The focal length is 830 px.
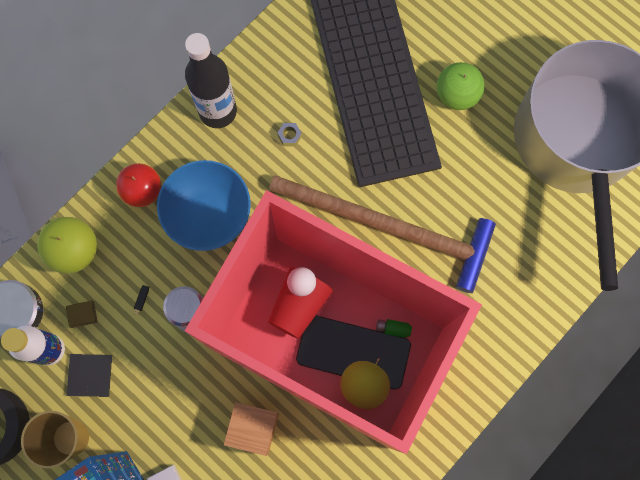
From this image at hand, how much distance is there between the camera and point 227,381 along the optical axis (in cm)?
120.1

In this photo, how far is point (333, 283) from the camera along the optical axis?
122.9 cm

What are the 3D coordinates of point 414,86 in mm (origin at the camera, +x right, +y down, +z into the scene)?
(146, -238, 1286)

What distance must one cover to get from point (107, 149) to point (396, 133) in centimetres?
117.7

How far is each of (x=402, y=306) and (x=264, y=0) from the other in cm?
136.5

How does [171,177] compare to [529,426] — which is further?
[529,426]

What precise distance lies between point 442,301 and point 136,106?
1433mm

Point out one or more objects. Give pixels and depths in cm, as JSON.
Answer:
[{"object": "block", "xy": [81, 314], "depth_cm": 120.3}, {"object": "cup", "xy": [297, 308], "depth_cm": 115.7}]

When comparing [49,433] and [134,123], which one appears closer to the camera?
[49,433]

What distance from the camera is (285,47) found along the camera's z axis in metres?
1.313

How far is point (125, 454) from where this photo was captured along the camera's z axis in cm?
115.7

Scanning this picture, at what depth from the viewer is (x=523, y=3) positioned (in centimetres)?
133.2

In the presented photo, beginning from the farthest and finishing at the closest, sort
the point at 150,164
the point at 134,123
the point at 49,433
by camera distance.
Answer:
1. the point at 134,123
2. the point at 150,164
3. the point at 49,433

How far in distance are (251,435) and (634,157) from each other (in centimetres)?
70.9

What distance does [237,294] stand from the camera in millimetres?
1152

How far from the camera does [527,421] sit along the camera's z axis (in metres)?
2.074

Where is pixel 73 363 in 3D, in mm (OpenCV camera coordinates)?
(-356, 178, 1199)

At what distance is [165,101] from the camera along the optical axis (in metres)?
2.251
